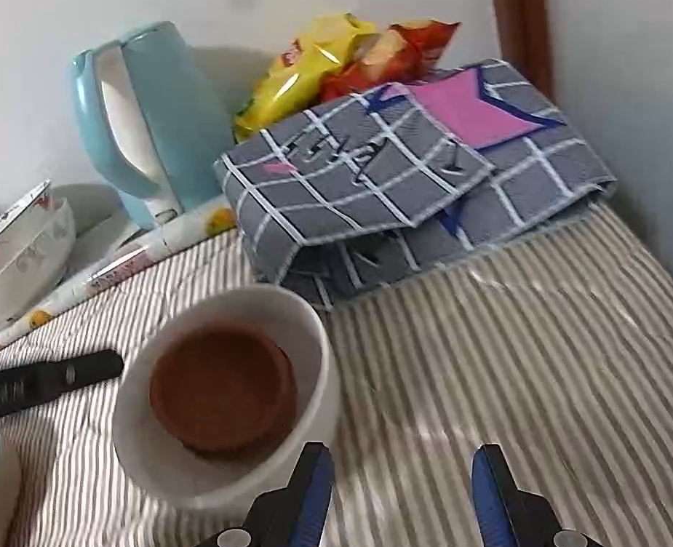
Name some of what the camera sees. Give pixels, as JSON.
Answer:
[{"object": "white bowl", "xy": [313, 371]}]

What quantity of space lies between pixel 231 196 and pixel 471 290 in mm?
190

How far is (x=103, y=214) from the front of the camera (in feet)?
1.902

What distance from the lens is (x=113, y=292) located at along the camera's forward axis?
41.4 cm

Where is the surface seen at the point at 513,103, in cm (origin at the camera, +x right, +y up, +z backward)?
(13.4, 14.0, -32.0)

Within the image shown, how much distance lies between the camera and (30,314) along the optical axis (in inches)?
16.56

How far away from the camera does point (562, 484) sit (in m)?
0.168

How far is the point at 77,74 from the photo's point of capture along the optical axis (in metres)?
0.309

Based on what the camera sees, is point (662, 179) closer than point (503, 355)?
No

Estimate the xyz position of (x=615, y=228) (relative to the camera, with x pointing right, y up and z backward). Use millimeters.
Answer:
(195, 39, -273)

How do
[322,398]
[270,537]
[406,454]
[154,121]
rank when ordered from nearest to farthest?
[270,537], [322,398], [406,454], [154,121]

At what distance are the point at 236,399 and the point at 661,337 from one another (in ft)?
0.778

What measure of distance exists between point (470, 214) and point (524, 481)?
7.31 inches

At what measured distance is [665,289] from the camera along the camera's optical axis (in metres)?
0.223

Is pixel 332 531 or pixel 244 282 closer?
pixel 332 531

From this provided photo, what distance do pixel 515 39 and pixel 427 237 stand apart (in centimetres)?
37.7

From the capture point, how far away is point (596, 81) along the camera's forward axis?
0.404 m

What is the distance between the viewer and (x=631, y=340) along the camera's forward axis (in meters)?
0.208
